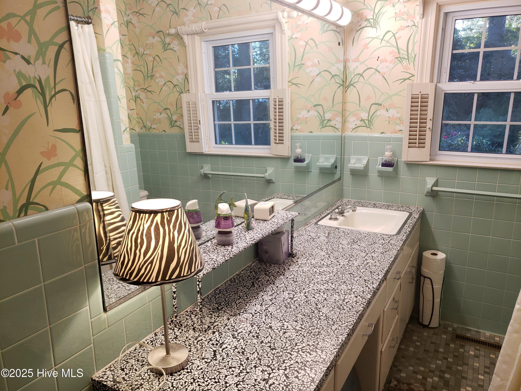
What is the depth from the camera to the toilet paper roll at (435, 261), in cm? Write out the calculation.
Edges: (422, 261), (445, 261)
Real span parallel to the image plane: about 15.0 cm
Span in pixels = 445 - 422 = 23 px
Focal length: about 390 px
Distance from the camera = focal length * real span / span in pixels = 390 * 15.0 / 23 = 254.3 cm
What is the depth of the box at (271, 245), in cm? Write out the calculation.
Edges: (281, 230), (281, 264)
Real span parallel to the image plane: about 14.9 cm
Span in pixels = 264 - 230 = 34 px
Distance from the camera = focal length * real span / span in pixels = 390 * 14.9 / 34 = 170.9 cm
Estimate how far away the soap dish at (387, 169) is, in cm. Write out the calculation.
Edges: (375, 167), (397, 167)
Real span parallel to the image plane: about 14.2 cm
Span in pixels = 397 - 375 = 22 px
Distance from the camera = focal length * real span / span in pixels = 390 * 14.2 / 22 = 251.7 cm
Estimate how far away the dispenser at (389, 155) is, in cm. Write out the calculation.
Edges: (390, 145), (387, 167)
Real span parallel to the image plane: about 14.5 cm
Span in pixels = sqrt((390 - 387)^2 + (167 - 145)^2) = 22 px
Distance from the camera = focal length * real span / span in pixels = 390 * 14.5 / 22 = 257.0 cm
